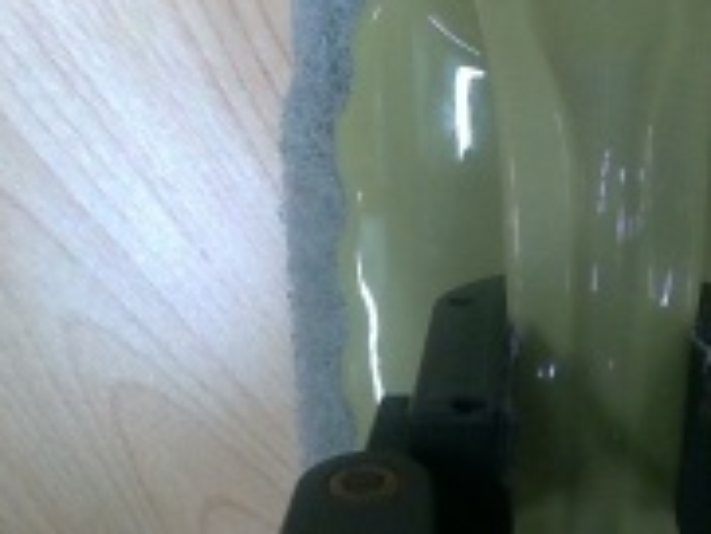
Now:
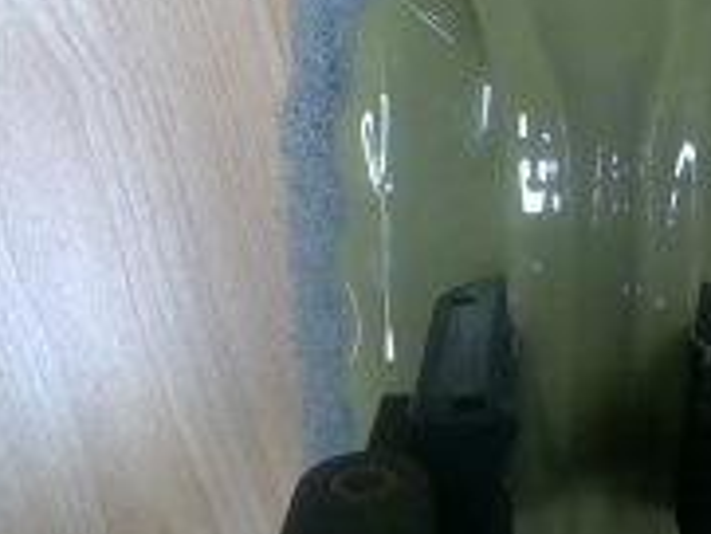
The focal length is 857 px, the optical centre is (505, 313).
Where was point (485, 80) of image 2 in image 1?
moved
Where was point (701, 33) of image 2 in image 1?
moved
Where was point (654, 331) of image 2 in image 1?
moved
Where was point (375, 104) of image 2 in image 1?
moved
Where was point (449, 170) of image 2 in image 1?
moved
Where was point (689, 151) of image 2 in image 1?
moved
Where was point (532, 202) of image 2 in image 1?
moved
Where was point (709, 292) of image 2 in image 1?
on the gripper
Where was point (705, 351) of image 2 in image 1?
on the gripper
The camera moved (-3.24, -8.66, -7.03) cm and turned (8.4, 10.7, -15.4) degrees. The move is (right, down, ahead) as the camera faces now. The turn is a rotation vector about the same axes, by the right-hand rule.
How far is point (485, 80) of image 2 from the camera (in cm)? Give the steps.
Same point in image 1: it moved, so can't triangulate
Estimated depth: about 8.7 cm
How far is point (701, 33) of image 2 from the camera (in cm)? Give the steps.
Same point in image 1: it moved, so can't triangulate
Estimated depth: about 8.3 cm
